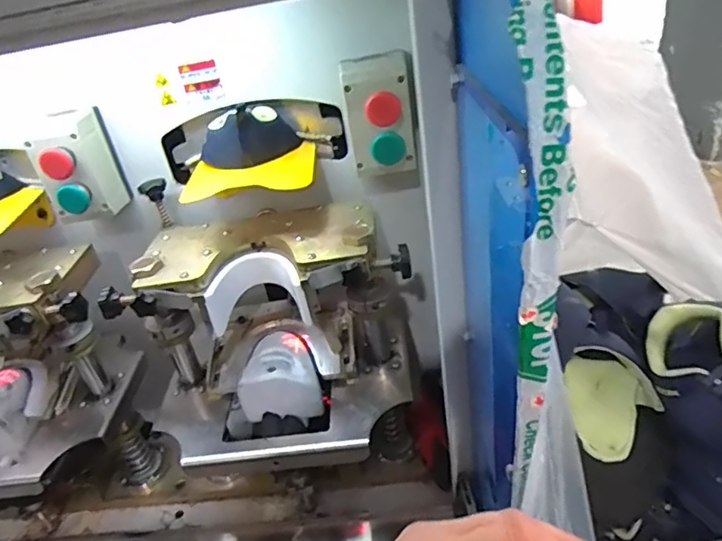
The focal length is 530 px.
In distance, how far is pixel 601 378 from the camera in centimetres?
54.9

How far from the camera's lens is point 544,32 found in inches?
7.89

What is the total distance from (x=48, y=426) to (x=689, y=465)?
0.716 meters

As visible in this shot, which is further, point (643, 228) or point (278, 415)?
point (278, 415)

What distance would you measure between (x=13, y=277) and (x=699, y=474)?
0.791 m

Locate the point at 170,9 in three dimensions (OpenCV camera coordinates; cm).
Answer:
(-13.6, -18.7, 37.4)

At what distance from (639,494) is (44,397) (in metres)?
0.692

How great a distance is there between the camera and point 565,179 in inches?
8.43

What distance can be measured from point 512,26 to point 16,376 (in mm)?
749

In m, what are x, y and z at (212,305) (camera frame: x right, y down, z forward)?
(-0.166, 0.039, 0.586)

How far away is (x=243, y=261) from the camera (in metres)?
0.621

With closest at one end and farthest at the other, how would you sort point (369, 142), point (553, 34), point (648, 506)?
point (553, 34) → point (648, 506) → point (369, 142)

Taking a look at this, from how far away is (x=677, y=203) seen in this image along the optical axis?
39.6 centimetres

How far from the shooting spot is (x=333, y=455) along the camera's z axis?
57.3cm

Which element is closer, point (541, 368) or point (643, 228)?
point (541, 368)

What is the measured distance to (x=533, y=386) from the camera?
11.45 inches

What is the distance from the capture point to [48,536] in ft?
2.414

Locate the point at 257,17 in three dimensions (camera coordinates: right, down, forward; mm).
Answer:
(-112, -271, 567)

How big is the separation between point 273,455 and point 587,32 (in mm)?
479

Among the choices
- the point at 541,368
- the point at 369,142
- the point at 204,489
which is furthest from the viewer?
the point at 204,489

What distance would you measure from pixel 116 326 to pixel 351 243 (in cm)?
43.9

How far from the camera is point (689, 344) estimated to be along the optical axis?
1.589ft

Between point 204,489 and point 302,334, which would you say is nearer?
point 302,334
